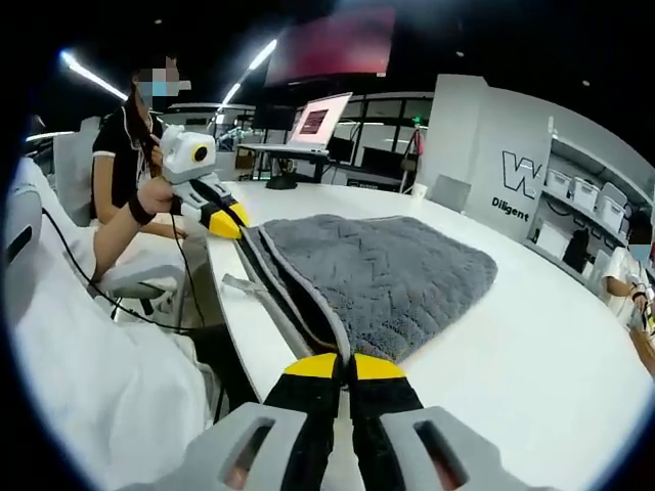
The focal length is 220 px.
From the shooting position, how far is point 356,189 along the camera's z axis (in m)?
0.850

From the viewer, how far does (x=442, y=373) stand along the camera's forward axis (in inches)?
5.21

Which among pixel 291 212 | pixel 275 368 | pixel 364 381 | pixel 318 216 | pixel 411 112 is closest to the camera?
pixel 364 381

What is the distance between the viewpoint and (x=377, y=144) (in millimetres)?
3841

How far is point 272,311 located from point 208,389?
149 mm

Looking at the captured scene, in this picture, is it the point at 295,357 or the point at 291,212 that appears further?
the point at 291,212

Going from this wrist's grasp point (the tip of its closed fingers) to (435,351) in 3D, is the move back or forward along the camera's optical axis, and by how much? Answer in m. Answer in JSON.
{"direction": "forward", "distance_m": 0.027}

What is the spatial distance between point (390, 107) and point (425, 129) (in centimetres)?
106.8

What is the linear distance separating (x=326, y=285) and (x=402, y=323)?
0.224ft

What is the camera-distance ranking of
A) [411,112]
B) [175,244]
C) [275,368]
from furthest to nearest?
1. [411,112]
2. [175,244]
3. [275,368]

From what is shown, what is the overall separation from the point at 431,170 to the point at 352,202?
240.3cm

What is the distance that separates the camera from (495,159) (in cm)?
196.8

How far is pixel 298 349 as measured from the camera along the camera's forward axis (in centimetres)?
13.4

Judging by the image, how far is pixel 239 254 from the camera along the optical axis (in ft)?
0.751

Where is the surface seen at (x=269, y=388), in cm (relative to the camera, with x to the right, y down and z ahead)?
(-4.0, 7.6, 10.3)

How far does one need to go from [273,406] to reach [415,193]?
44.54 inches

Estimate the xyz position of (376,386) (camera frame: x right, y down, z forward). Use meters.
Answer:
(0.015, 0.054, 0.076)

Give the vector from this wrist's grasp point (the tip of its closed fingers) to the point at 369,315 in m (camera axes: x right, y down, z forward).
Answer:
(0.011, -0.010, 0.030)

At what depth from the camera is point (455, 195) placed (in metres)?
2.197

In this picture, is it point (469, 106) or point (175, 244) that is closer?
point (175, 244)

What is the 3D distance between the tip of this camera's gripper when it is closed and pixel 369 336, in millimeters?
17

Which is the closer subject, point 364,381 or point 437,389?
point 364,381

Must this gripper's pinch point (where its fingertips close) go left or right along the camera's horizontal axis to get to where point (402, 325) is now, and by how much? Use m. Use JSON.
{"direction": "right", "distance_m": 0.037}

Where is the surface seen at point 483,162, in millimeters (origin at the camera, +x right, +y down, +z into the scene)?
(1815, -1181, 2106)

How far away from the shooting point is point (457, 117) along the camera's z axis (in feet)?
6.633

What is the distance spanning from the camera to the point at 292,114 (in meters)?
2.256

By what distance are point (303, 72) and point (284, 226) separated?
2.475 ft
